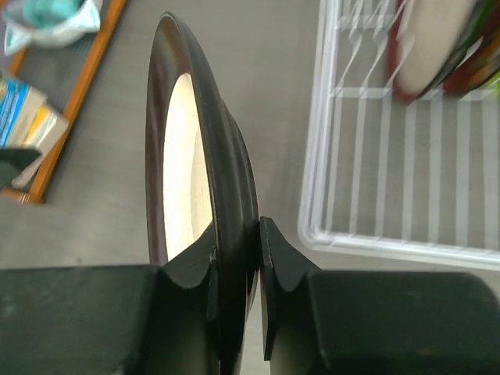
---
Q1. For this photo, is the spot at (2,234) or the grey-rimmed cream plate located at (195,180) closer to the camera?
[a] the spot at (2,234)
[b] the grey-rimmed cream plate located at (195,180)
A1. b

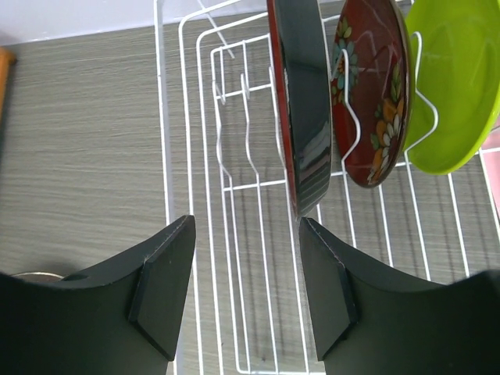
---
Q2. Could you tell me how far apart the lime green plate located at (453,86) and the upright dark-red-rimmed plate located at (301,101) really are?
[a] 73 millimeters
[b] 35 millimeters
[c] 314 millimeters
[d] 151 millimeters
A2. d

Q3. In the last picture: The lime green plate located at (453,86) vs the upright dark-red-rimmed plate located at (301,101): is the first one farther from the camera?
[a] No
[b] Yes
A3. b

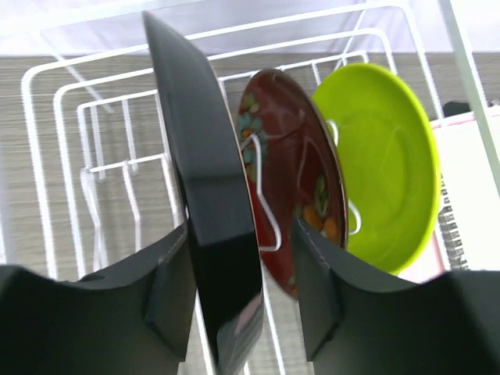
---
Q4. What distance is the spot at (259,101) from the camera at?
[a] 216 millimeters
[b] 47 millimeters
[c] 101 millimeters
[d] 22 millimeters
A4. a

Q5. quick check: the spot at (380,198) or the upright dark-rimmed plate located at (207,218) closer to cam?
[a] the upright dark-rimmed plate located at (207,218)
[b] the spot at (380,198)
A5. a

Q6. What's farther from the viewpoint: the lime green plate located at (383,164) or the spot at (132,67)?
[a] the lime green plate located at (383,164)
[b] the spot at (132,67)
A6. b

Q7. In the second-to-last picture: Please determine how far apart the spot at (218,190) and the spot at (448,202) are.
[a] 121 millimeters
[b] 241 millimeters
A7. b

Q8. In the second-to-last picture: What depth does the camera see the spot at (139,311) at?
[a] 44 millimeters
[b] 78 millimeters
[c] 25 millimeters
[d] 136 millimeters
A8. b

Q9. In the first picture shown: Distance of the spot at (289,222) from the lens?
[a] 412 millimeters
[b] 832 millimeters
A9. a

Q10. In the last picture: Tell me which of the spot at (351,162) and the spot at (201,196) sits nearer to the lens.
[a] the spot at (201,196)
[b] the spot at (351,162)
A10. a

